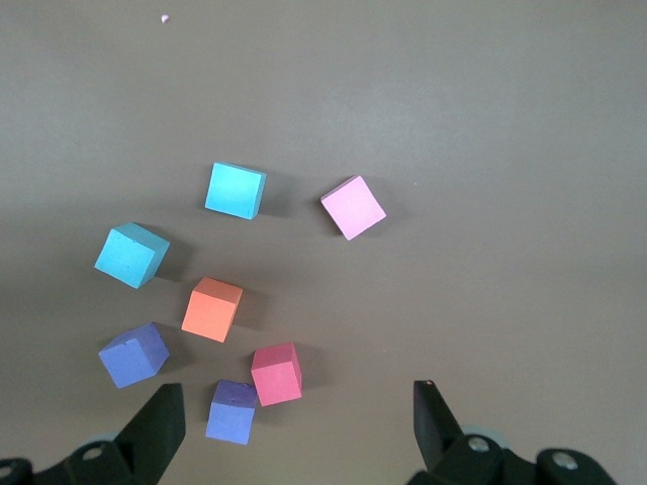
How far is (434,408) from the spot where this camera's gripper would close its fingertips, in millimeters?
60

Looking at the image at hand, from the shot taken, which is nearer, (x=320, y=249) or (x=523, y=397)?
(x=320, y=249)

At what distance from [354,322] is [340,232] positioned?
140 millimetres

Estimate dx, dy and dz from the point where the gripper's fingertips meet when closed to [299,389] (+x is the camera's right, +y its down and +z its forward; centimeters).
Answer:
(-2.6, 14.4, 38.3)

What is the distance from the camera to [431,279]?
1.904 ft

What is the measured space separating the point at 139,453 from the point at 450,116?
20.93 inches

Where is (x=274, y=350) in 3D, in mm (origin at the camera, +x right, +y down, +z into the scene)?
(-76, 157, 581)

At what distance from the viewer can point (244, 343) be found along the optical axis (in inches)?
23.44

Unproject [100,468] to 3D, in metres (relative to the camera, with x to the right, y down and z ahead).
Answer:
(-0.056, 0.056, 0.096)

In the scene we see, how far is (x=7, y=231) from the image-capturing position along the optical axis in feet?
1.82

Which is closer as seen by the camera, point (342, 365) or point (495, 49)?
point (495, 49)

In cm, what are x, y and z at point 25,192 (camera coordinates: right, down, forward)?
(-42.1, -7.3, 54.3)

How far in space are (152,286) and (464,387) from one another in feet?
1.66

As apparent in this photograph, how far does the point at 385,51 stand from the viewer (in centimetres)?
51.5

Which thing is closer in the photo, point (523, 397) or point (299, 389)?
point (299, 389)

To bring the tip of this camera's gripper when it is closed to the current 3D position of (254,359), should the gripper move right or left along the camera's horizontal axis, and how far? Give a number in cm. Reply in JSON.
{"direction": "left", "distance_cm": 9.4}

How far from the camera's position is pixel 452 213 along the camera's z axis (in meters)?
0.56

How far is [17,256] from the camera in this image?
1.839ft

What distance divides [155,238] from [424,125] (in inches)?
15.85

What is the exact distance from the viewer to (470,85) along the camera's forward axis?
526mm

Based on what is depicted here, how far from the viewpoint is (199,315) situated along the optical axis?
0.52 meters

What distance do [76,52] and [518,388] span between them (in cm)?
80.6

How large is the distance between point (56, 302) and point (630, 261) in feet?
2.82

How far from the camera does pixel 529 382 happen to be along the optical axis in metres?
0.62

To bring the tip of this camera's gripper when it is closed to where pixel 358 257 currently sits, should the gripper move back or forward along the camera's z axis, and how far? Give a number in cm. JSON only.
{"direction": "forward", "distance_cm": 40.8}
